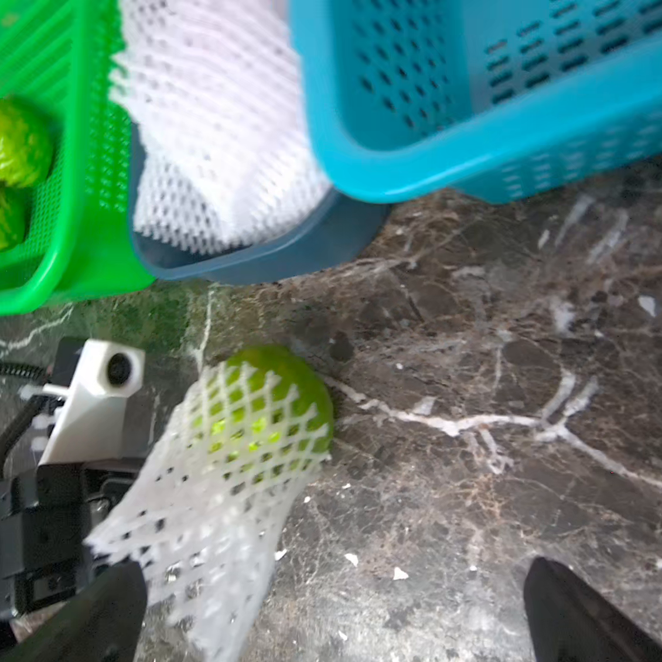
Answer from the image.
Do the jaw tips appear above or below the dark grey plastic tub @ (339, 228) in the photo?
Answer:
below
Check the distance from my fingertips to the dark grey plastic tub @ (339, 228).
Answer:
15.0 cm
